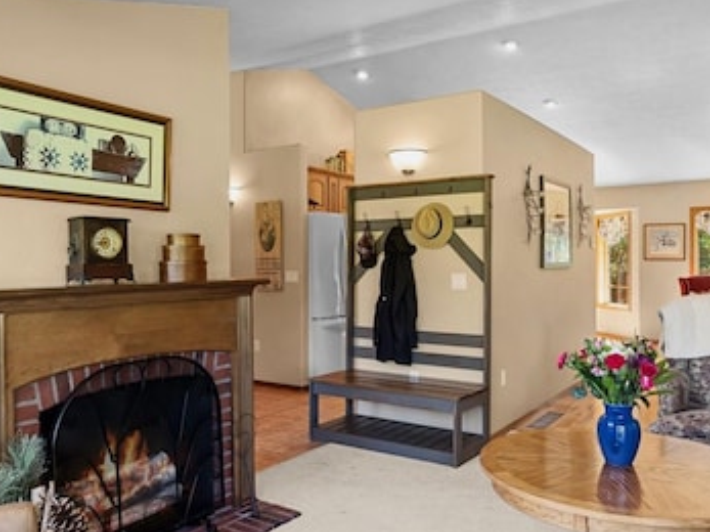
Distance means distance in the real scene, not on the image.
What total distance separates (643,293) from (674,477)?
28.1ft

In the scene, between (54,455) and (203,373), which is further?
(203,373)

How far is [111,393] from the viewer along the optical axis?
2737 millimetres

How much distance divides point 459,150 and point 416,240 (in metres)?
0.71

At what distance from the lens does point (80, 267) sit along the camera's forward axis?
2.76 m

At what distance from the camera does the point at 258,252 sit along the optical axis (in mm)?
6827

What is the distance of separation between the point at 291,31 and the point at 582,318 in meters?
4.30

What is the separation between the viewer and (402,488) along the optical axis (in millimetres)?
3478

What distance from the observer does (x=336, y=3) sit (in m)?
3.56

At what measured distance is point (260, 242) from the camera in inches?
268

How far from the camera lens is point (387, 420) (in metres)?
4.74

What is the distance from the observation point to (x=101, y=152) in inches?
117

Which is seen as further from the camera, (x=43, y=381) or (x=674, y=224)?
(x=674, y=224)

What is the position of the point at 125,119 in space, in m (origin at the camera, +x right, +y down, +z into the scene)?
(-1.09, -0.69, 3.10)

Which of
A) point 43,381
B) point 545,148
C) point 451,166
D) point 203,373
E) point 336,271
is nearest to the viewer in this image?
point 43,381

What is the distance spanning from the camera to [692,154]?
8.33 metres

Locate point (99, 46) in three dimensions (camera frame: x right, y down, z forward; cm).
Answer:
(-119, -102, 306)

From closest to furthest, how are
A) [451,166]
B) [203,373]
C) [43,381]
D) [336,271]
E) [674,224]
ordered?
[43,381] < [203,373] < [451,166] < [336,271] < [674,224]

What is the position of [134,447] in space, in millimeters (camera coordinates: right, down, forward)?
(-988, 813, 2835)

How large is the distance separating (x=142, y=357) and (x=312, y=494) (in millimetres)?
1240

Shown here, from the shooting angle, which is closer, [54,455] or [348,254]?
[54,455]

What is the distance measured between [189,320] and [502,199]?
2620mm

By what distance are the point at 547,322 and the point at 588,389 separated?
10.8 ft
